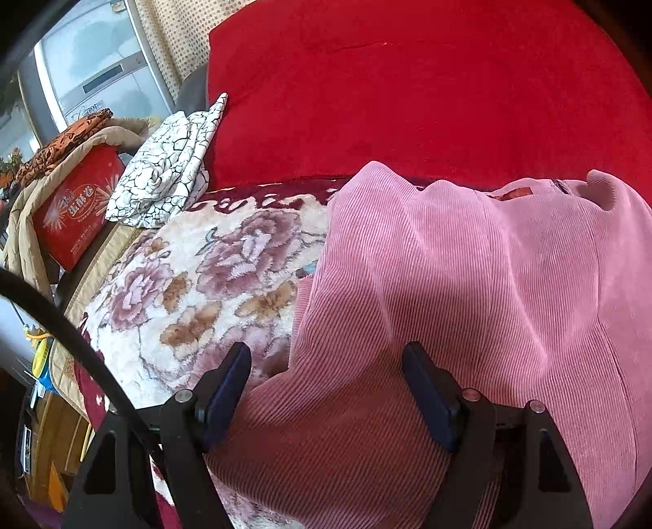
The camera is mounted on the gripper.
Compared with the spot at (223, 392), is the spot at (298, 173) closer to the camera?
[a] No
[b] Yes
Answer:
a
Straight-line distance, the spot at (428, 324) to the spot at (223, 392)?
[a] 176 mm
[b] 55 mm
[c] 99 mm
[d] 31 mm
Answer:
c
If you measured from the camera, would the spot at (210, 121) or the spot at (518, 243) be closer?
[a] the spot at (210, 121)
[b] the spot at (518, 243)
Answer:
b
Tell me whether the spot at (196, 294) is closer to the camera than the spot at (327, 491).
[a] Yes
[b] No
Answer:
b
